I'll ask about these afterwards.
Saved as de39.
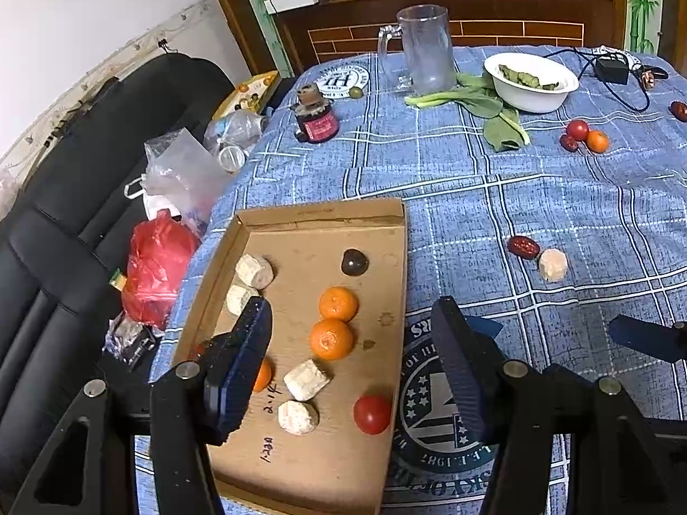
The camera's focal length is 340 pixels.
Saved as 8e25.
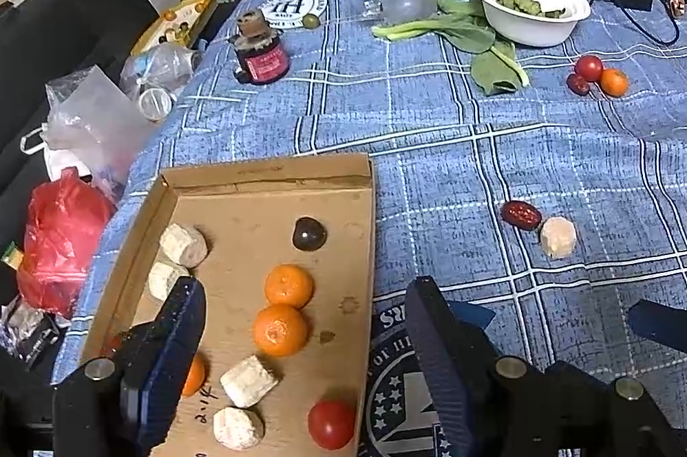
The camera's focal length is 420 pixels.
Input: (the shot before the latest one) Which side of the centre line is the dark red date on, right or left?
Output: right
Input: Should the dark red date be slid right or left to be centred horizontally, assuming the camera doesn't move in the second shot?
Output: left
